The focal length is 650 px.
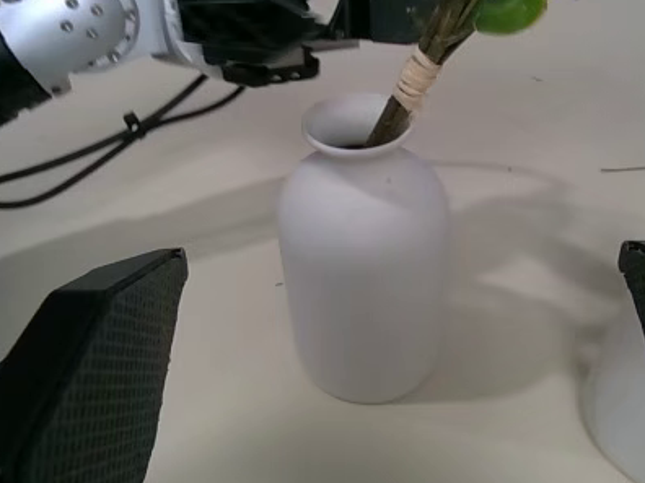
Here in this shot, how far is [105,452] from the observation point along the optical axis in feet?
0.237

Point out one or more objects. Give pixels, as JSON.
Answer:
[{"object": "cylinder", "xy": [644, 399]}]

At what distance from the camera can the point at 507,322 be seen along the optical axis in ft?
1.130

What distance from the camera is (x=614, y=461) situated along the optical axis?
0.276 metres

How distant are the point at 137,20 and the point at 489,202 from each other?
242mm

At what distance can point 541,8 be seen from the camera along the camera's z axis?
0.187m

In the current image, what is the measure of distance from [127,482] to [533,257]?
336 millimetres

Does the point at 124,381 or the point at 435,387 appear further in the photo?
the point at 435,387

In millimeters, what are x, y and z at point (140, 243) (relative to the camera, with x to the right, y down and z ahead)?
(-115, 0, 417)

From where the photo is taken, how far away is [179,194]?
450mm

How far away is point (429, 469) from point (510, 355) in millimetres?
77

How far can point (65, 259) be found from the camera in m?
0.410

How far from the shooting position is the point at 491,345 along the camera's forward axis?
1.096ft

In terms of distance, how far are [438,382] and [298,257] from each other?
10.8cm

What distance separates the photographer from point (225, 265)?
396mm

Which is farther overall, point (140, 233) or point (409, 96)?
point (140, 233)

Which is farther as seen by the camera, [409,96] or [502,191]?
[502,191]

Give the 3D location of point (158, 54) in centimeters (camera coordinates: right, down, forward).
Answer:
(-8.4, -9.7, 33.3)
